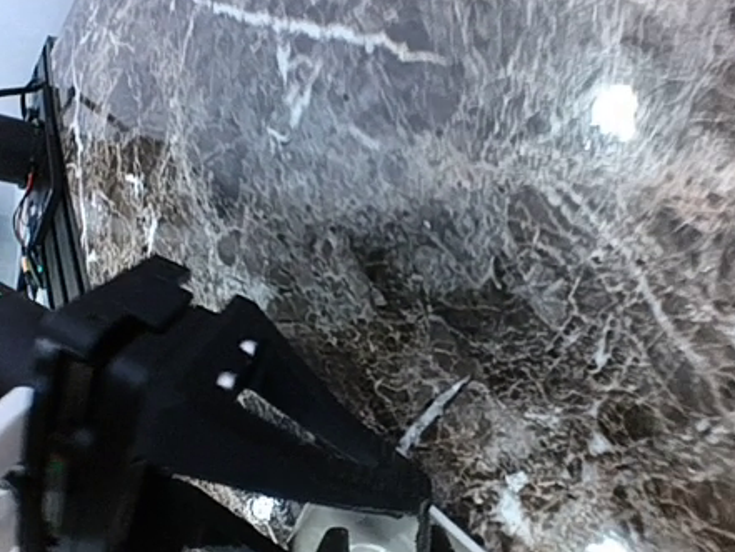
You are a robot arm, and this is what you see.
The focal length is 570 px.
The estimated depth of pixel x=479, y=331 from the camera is 151 millimetres.
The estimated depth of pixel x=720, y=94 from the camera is 111 millimetres.
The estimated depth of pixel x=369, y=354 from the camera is 177 millimetres.
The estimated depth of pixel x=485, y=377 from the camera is 148 millimetres.
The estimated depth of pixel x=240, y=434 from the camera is 118 millimetres.
